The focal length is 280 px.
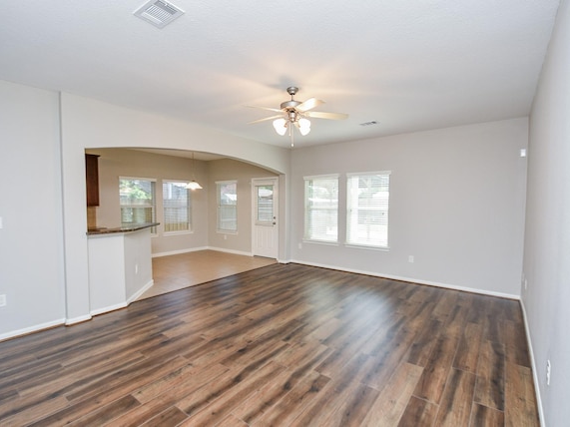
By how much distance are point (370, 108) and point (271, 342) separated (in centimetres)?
313

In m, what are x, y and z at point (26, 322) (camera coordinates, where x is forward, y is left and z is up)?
(3.16, 2.91, -1.23)

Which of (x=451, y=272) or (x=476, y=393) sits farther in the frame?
(x=451, y=272)

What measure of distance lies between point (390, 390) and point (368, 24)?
2.74 meters

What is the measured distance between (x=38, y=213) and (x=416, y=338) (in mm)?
4473

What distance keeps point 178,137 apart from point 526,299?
5.17m

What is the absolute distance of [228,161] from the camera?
8197mm

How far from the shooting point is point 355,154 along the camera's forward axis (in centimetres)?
569

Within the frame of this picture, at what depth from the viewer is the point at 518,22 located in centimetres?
196

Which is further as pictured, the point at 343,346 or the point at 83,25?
the point at 343,346

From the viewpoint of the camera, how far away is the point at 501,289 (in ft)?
14.1

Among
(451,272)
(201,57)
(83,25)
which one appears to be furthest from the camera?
(451,272)

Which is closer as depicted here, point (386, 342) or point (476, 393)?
point (476, 393)

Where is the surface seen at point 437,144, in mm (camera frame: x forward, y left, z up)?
(4766, -2616, 1188)

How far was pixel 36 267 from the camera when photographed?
3.23 m

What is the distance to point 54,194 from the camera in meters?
3.33

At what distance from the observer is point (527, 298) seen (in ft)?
10.5

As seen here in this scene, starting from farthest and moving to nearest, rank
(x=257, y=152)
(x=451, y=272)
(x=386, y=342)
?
(x=257, y=152), (x=451, y=272), (x=386, y=342)

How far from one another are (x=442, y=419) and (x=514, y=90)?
11.1 feet

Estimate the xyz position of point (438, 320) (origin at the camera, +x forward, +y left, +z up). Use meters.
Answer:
(3.46, -1.91, -1.33)

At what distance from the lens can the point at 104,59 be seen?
2.53 m

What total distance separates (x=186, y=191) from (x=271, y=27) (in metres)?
6.93

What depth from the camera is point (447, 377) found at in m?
2.34
